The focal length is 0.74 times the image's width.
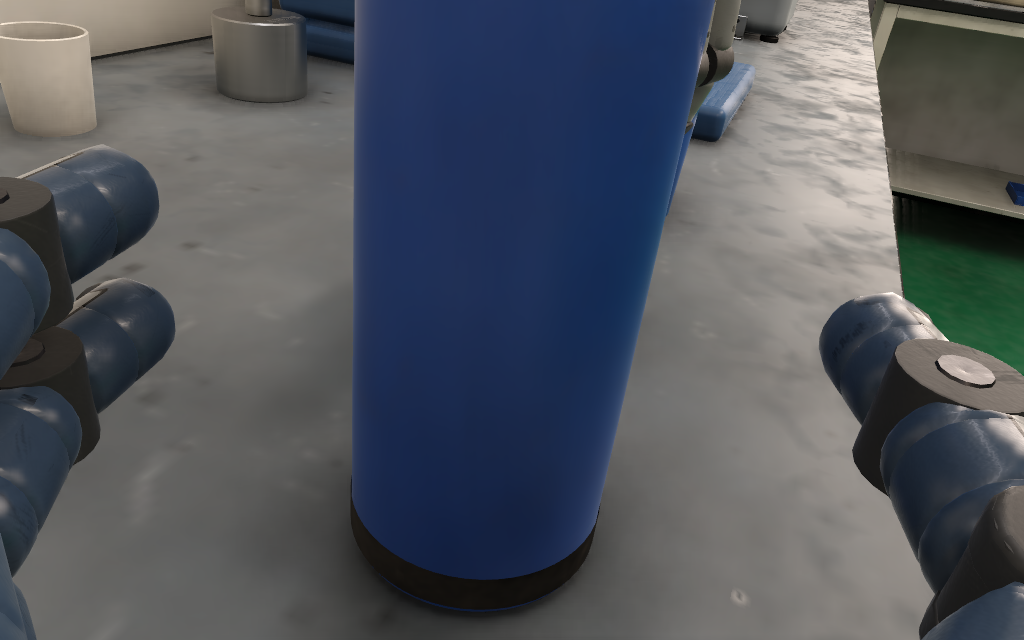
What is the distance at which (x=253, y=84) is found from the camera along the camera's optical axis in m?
0.595

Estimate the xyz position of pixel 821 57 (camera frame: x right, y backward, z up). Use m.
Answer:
(0.446, -1.098, 0.378)

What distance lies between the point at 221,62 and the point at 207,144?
121 millimetres

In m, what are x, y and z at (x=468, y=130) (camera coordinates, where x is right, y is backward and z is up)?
(-0.008, -0.143, 0.036)

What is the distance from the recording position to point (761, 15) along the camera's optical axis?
1143 mm

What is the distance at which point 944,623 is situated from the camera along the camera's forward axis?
0.072 metres

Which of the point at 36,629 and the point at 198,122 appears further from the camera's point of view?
the point at 198,122

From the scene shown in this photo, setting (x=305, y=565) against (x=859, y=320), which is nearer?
(x=859, y=320)

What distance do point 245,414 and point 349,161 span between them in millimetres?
276

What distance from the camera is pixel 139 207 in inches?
4.49

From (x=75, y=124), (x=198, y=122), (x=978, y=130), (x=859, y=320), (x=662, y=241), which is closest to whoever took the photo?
(x=859, y=320)

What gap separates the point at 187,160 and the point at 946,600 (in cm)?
48.9

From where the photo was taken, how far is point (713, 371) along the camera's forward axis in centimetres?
33.5

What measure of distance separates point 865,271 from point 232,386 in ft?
1.169

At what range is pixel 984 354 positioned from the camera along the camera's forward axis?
0.111 metres

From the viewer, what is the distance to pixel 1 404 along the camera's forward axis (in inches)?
3.79

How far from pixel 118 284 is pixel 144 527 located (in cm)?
12.8

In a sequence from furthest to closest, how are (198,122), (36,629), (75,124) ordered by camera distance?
(198,122), (75,124), (36,629)

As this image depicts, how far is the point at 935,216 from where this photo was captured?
301.4 centimetres

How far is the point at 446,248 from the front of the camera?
0.514 feet

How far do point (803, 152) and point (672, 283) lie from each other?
1.061ft

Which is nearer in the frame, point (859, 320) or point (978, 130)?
point (859, 320)

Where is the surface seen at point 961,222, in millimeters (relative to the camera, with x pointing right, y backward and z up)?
(1761, -2987, 382)
